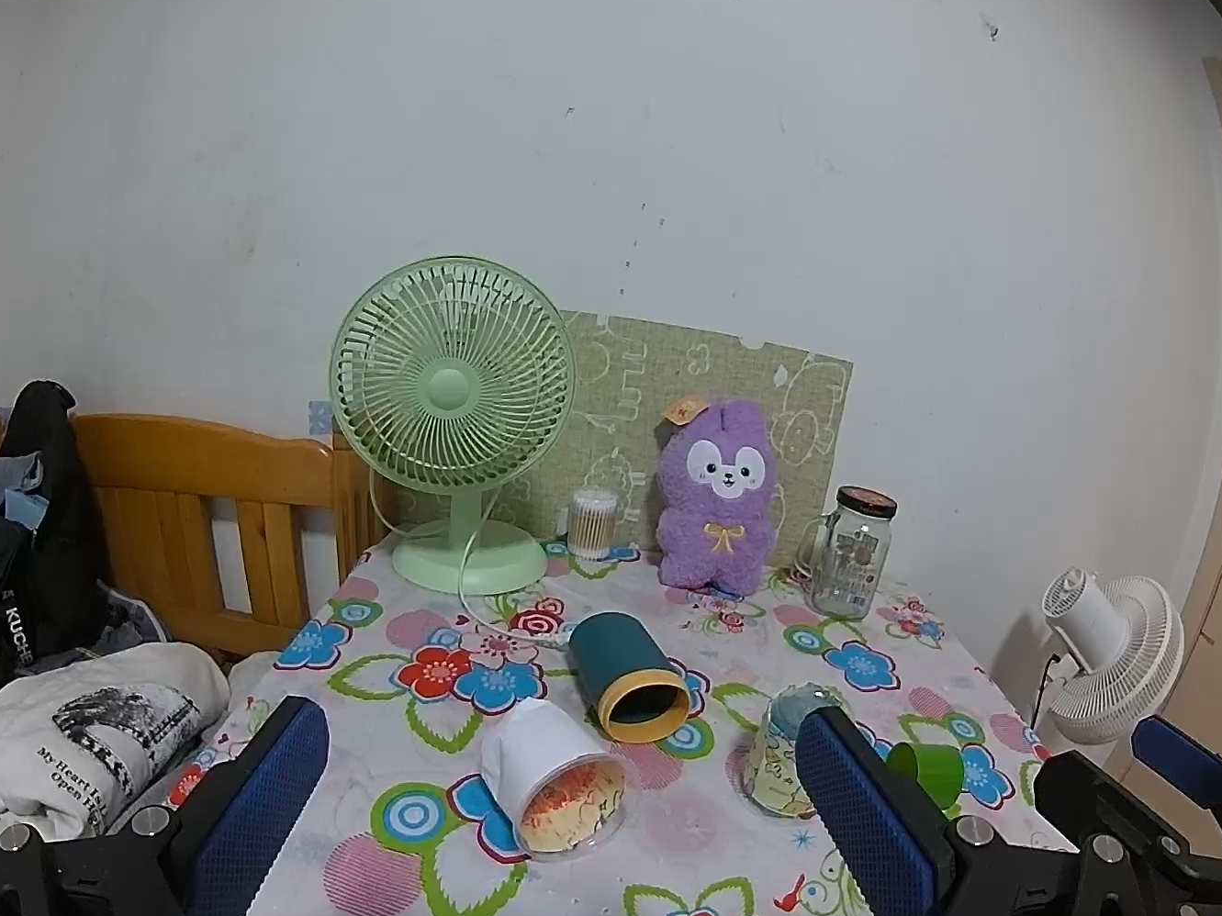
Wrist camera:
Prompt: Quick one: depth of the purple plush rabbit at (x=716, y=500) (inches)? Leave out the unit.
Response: 23.6

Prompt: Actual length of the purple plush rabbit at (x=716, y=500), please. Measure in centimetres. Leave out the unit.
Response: 21.9

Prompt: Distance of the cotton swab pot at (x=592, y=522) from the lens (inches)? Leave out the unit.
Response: 26.4

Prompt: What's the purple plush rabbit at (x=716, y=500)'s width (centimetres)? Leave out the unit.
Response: 12.8

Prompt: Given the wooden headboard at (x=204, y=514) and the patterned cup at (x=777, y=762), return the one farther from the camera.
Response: wooden headboard

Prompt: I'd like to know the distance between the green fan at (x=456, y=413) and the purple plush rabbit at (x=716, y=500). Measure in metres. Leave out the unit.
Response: 0.299

